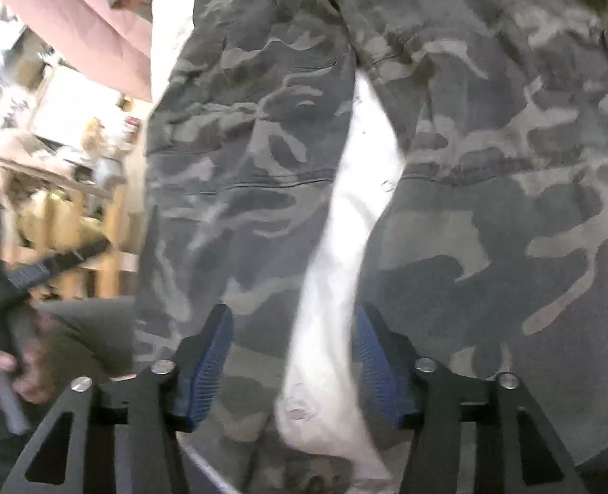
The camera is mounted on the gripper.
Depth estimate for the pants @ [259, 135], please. 24.3 centimetres
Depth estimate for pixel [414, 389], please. 7.3 centimetres
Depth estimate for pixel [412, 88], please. 17.6 centimetres
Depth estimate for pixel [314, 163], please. 21.0 centimetres
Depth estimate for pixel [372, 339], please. 10.0 centimetres
